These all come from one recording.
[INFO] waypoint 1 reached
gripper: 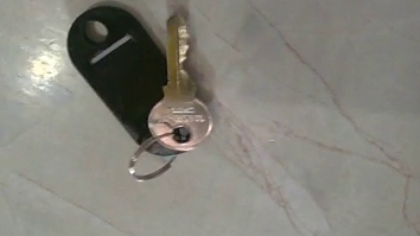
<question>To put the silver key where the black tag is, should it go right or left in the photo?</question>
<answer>Left</answer>
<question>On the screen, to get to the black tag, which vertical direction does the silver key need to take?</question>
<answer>Up</answer>
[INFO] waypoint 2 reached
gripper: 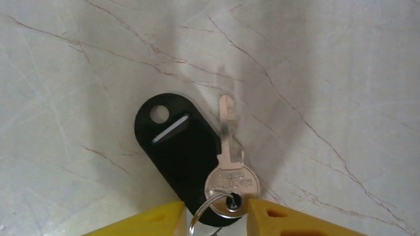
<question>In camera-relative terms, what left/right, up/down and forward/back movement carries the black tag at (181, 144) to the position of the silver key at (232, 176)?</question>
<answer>0.7 inches to the right, 0.4 inches down and 0.0 inches forward</answer>
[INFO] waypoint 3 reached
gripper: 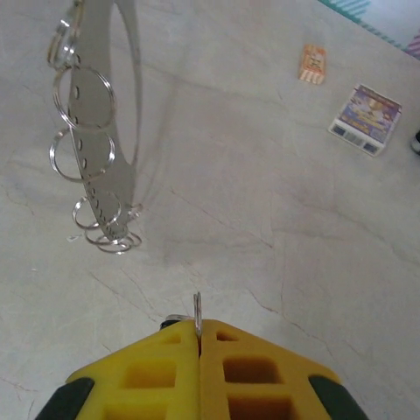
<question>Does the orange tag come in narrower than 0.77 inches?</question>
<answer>No</answer>
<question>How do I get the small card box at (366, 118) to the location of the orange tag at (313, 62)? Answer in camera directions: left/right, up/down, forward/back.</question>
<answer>1.6 inches to the left, 3.3 inches up and 2.0 inches forward</answer>
